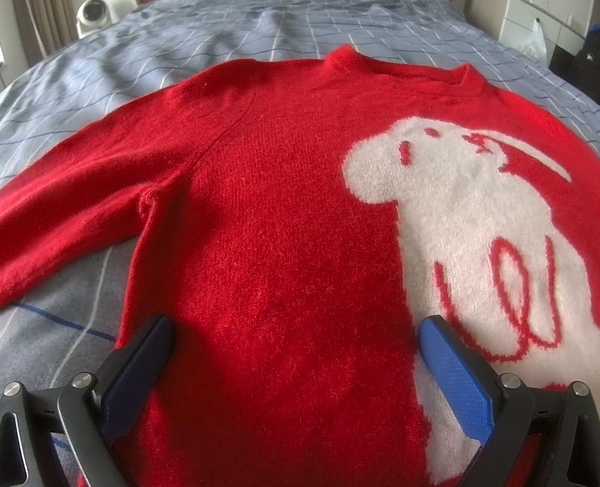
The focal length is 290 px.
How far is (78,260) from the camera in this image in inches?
4.24

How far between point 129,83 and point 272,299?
10.99 inches

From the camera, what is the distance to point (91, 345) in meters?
0.085

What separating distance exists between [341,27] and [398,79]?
27.5 cm

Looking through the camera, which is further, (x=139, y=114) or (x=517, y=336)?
(x=139, y=114)

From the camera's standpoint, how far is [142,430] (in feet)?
0.234

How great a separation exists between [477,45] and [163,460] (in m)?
0.783

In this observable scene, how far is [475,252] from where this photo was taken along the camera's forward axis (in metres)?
0.107

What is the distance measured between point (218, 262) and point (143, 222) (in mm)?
44

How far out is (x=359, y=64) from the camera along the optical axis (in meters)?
0.226

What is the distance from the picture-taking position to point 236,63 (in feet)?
0.671

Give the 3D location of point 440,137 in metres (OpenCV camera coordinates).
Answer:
(0.088, -0.065, 0.159)

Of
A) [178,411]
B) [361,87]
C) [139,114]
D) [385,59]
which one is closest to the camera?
[178,411]

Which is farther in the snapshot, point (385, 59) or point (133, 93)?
point (385, 59)

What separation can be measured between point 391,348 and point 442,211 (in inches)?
2.68

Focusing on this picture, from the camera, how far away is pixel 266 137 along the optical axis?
0.154 metres

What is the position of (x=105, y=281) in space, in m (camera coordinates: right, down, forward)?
(-0.081, 0.016, 0.102)

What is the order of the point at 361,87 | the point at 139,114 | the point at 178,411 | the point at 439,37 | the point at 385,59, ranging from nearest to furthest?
the point at 178,411, the point at 139,114, the point at 361,87, the point at 385,59, the point at 439,37

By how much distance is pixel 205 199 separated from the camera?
12.6cm

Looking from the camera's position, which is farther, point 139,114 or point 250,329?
point 139,114

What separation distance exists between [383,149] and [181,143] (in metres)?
0.111

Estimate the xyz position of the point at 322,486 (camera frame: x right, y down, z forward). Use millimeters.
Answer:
(7, 70, 62)

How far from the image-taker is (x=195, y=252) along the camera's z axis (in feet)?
0.367
